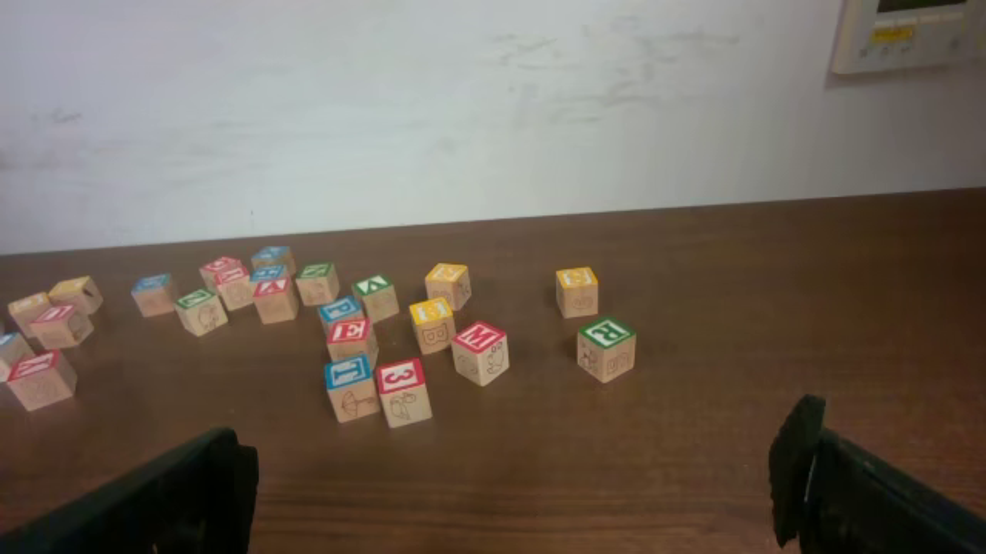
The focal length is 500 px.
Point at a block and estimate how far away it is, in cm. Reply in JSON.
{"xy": [402, 390], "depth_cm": 32.7}
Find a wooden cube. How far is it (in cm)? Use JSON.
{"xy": [607, 337], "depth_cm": 34.8}
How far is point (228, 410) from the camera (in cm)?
36.7
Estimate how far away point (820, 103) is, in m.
0.543
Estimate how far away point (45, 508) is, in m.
0.304
